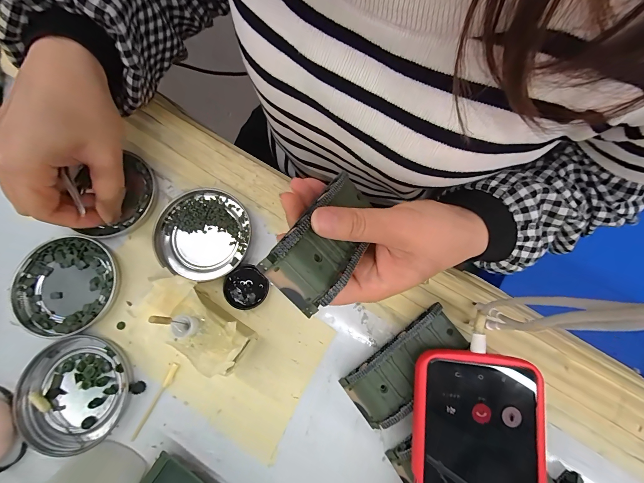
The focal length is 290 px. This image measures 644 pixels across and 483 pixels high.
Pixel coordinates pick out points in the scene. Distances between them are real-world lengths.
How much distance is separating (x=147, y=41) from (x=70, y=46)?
6.5 cm

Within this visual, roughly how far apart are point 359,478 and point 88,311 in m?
0.246

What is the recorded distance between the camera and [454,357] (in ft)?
0.647

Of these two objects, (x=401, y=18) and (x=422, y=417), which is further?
(x=422, y=417)

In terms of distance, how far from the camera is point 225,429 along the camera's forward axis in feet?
0.712

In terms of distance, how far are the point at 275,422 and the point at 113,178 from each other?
0.743 ft

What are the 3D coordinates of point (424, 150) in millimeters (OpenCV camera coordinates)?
(64, -57, 180)

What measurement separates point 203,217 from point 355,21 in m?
0.181

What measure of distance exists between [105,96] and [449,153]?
0.243m

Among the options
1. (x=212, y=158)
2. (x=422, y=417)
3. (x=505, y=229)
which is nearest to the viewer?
(x=422, y=417)

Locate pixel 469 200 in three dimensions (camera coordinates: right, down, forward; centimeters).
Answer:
(12.0, -3.4, 23.6)

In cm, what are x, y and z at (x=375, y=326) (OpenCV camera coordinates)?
(4.4, 6.9, 23.7)

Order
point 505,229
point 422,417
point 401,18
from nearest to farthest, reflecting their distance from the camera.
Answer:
point 401,18 < point 422,417 < point 505,229

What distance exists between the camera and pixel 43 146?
189 mm

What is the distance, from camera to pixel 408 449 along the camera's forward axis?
0.203 m

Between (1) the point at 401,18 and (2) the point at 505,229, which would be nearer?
(1) the point at 401,18

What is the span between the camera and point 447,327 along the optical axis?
0.729ft

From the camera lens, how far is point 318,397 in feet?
0.737

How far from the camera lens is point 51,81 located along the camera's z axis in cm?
18.7

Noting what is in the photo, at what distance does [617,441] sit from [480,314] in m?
0.152

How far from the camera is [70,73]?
19.3 centimetres

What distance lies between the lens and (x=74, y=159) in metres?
0.205
